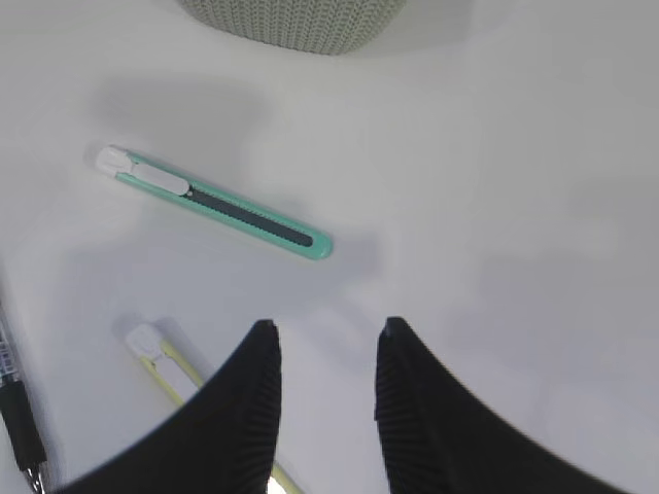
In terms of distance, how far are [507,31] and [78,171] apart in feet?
0.899

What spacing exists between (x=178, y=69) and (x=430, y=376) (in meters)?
0.255

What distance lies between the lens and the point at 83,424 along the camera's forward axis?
0.238m

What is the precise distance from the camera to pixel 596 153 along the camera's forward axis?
12.56 inches

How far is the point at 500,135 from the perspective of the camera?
12.29 inches

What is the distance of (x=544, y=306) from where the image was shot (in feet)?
0.946

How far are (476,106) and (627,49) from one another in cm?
12.2

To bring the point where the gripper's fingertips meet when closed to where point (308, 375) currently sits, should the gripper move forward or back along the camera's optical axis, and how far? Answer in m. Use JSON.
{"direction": "forward", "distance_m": 0.138}

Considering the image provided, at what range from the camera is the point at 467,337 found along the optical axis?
0.908 ft

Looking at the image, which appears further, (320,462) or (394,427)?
(320,462)

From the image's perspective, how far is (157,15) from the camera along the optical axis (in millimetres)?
297

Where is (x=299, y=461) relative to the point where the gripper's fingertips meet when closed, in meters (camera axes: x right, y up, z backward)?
(-0.015, -0.089, -0.127)

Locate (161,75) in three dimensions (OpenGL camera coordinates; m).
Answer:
(-0.097, 0.086, -0.288)

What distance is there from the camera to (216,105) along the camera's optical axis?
0.289 m

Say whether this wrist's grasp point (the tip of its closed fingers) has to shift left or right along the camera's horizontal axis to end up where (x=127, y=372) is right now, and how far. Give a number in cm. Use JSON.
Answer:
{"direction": "left", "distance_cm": 9.8}

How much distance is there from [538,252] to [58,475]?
272mm

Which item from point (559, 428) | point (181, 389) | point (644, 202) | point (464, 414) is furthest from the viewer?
point (644, 202)

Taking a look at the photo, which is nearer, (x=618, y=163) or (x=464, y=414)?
(x=464, y=414)

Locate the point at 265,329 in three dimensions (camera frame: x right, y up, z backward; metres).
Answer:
(-0.014, -0.022, -0.108)

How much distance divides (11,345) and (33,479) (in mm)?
62

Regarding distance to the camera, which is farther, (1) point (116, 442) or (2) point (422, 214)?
(2) point (422, 214)

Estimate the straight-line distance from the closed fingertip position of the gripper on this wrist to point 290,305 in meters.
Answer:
0.148

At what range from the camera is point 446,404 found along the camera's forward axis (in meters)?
0.081

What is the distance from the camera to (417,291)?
0.279 meters

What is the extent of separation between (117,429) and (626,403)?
0.873ft

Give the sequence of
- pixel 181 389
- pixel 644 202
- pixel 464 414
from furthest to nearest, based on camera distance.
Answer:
pixel 644 202, pixel 181 389, pixel 464 414

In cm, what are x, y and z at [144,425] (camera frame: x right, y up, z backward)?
(-8.9, -9.4, -24.2)
